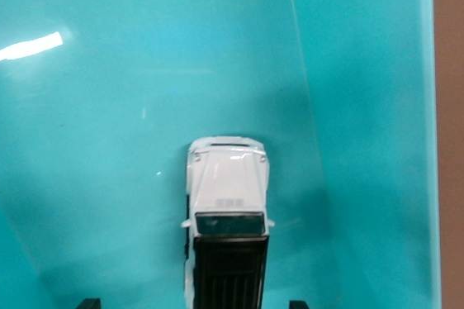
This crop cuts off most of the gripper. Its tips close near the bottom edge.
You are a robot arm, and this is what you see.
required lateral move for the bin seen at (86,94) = left
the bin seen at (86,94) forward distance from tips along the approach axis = 1.8 in
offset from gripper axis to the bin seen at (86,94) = 2.8 in left, then 4.5 in up
